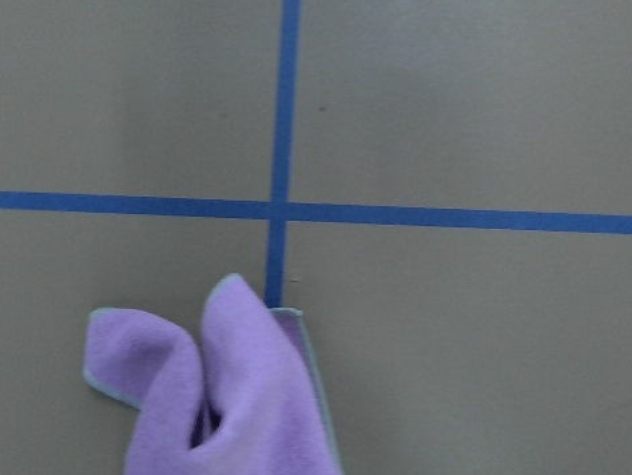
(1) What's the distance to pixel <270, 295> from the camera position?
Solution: The camera is 0.343m from pixel <270, 295>.
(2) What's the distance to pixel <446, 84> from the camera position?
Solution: The camera is 0.337m from pixel <446, 84>.
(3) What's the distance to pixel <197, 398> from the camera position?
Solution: The camera is 0.295m from pixel <197, 398>.
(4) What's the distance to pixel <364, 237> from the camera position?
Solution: The camera is 0.340m from pixel <364, 237>.
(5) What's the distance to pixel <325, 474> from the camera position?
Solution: The camera is 0.314m from pixel <325, 474>.
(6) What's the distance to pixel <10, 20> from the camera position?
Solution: The camera is 0.351m from pixel <10, 20>.
